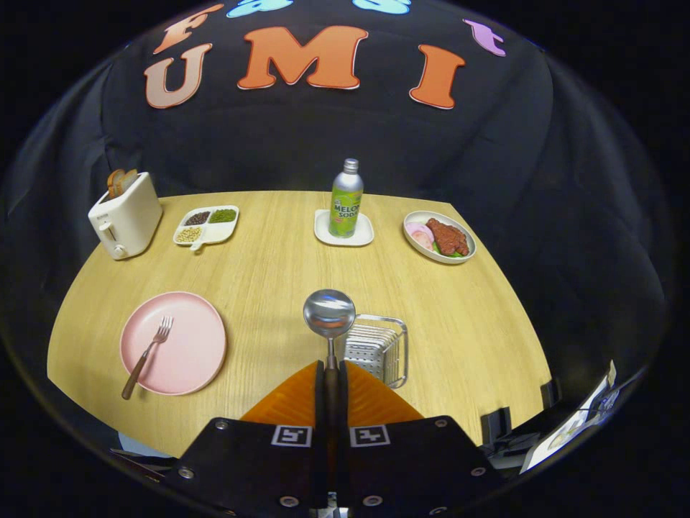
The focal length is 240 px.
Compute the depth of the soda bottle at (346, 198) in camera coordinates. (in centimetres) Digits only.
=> 44.1
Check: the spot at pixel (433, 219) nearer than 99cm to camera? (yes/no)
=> yes
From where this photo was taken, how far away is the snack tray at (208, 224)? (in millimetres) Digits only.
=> 496
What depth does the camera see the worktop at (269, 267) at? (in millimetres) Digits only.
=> 441
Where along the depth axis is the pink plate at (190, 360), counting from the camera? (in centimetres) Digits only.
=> 26.4
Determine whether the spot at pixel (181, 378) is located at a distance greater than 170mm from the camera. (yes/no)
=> yes
